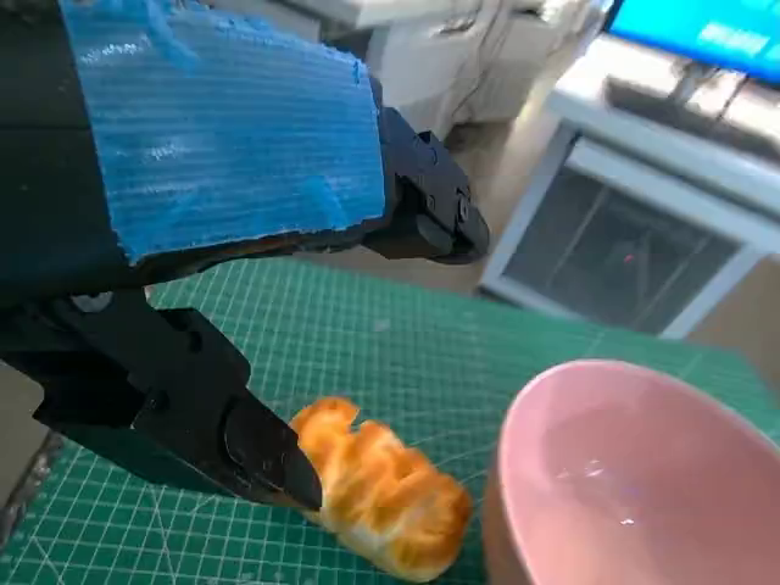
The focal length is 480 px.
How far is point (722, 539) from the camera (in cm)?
27.5
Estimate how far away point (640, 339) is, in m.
0.488
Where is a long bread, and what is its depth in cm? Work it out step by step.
Position in the image: (384, 502)
Edges: (337, 539), (406, 445)
Span in pixels = √((406 − 337)² + (539 − 445)²) = 117 px
Real span ≈ 6.2 cm
Depth = focal length × real span / span in pixels = 480 × 6.2 / 117 = 25.4 cm
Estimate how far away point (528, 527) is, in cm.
28.1
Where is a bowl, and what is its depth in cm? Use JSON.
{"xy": [634, 477], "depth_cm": 30.5}
